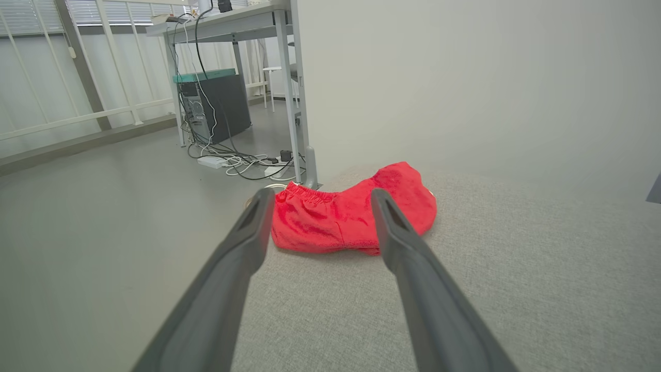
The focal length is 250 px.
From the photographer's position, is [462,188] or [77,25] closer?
[462,188]

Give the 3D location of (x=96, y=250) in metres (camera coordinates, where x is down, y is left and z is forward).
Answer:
(0.276, 0.912, 0.941)

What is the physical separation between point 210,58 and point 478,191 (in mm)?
2813

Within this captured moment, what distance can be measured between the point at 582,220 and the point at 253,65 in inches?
138.90

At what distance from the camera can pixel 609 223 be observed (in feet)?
0.974

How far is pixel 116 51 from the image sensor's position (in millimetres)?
2011

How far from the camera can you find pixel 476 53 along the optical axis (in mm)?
617

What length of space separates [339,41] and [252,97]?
9.150 ft

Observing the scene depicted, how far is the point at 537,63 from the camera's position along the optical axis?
56.1 centimetres

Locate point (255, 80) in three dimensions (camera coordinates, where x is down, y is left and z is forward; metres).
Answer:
(-1.301, 0.995, 3.289)

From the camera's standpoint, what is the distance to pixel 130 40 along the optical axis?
208.9cm

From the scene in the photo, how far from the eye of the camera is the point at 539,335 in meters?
0.194

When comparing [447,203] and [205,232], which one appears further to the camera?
[205,232]

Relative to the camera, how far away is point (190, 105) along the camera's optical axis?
1.701 m

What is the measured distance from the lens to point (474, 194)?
0.387 meters

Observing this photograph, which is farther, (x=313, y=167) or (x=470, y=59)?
(x=313, y=167)

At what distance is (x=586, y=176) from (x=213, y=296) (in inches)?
33.44

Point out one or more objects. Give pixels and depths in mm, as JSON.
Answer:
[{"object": "garment", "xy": [330, 219], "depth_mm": 299}]
